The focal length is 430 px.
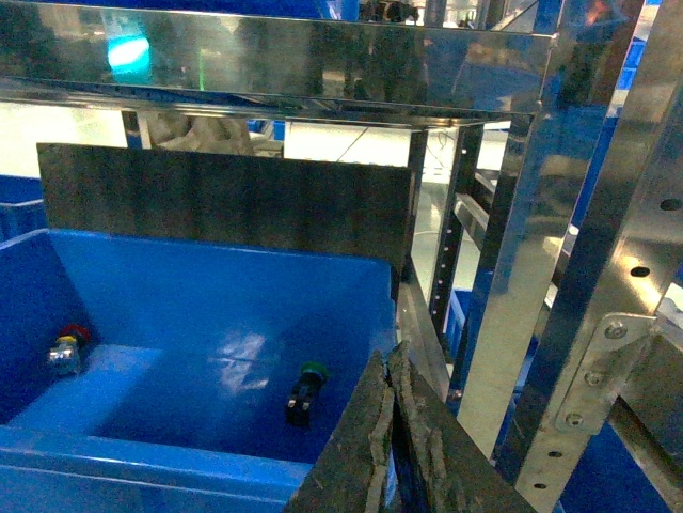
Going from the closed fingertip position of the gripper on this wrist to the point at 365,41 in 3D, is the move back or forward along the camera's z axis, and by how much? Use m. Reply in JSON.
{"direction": "forward", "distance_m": 0.106}

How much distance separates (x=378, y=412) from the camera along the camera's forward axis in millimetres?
77

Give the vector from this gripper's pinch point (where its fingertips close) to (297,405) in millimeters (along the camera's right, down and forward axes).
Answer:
(-67, 133, 376)

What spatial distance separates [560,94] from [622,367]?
0.228 meters

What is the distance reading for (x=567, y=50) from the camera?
0.206 metres

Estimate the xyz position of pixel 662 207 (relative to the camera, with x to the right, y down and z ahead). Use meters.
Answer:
(0.200, -0.037, 0.273)

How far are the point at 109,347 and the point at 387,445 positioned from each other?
633 mm

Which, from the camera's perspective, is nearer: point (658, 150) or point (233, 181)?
point (658, 150)

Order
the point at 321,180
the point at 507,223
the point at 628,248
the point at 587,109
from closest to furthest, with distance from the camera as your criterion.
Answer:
1. the point at 587,109
2. the point at 507,223
3. the point at 628,248
4. the point at 321,180

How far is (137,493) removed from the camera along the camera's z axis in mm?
242

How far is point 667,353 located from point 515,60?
23.6 cm

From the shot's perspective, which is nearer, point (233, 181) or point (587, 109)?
point (587, 109)

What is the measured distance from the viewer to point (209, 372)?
56.4cm

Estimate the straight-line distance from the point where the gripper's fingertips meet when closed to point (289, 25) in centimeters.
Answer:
17.8

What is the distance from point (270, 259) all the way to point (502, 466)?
350 mm

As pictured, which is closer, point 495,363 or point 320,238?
point 495,363

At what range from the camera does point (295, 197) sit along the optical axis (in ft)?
1.744

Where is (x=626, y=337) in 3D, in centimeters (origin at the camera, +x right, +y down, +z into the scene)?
(20.7, 5.3, 31.9)

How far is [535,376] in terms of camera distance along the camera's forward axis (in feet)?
1.245

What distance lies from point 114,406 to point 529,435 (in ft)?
1.495

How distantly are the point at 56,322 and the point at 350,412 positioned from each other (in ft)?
2.112

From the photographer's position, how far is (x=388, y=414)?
80mm

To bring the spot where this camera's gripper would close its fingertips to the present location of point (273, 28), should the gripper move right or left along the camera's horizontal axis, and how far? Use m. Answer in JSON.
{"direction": "left", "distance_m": 0.046}

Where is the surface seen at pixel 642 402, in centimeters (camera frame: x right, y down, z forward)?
(22.2, 10.3, 32.2)

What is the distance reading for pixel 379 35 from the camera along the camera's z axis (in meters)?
0.206

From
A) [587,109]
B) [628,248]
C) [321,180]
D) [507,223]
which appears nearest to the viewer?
[587,109]

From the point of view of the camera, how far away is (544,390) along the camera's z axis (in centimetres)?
36.3
